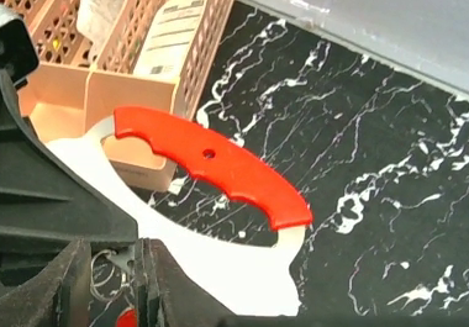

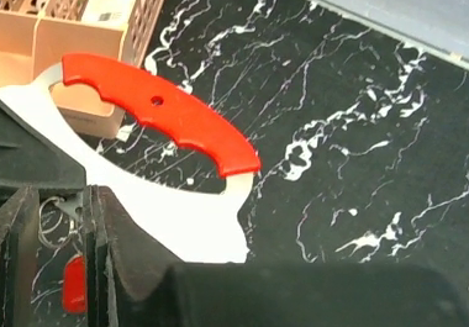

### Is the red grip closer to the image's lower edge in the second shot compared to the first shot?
no

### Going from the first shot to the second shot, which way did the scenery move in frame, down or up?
up

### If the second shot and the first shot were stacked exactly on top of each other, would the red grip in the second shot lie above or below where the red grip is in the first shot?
above

